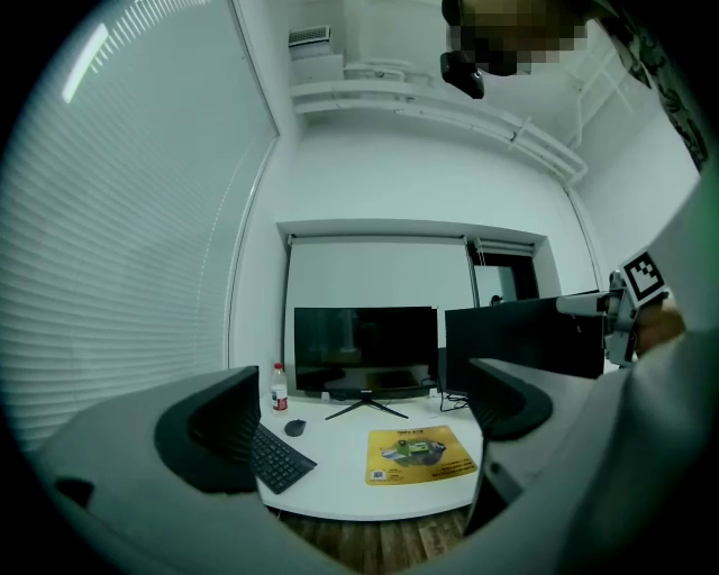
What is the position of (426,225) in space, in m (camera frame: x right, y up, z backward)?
(0.410, 0.396, -1.030)

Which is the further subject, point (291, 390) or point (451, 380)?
point (291, 390)

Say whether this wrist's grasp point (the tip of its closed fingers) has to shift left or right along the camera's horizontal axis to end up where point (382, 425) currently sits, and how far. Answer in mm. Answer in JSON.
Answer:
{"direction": "right", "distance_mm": 64}

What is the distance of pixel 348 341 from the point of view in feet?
2.18

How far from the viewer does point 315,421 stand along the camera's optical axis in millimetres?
542

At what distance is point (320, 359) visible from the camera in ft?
2.15

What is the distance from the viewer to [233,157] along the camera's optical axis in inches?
21.35

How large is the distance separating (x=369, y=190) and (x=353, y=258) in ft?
1.55

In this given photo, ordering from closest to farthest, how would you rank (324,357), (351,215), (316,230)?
1. (324,357)
2. (351,215)
3. (316,230)

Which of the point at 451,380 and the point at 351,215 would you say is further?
the point at 351,215

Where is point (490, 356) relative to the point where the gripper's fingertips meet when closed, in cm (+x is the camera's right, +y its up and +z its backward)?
(41.7, -18.4, -35.5)

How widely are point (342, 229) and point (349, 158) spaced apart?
0.60 m

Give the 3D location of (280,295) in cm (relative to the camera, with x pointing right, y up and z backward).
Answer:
(-53.8, -6.6, -103.3)

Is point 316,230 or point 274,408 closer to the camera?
point 274,408

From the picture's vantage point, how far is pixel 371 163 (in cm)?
110.4

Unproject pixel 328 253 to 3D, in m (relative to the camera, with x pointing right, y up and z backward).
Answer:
(-0.228, 0.216, -1.092)

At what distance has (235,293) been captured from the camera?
0.64m

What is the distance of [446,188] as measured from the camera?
1.06 metres

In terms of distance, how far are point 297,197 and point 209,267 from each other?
2.453ft

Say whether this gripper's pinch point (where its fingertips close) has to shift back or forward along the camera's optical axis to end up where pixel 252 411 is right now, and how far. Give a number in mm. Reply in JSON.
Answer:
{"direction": "back", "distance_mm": 28}

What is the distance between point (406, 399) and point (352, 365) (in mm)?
355

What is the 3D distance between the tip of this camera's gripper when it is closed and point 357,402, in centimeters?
73.1

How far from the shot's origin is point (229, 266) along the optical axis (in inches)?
24.84

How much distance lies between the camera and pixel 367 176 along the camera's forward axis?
3.503 ft

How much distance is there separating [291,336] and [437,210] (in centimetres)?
123.1

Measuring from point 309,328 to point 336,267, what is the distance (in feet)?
1.63

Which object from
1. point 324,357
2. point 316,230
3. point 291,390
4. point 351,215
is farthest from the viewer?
point 316,230
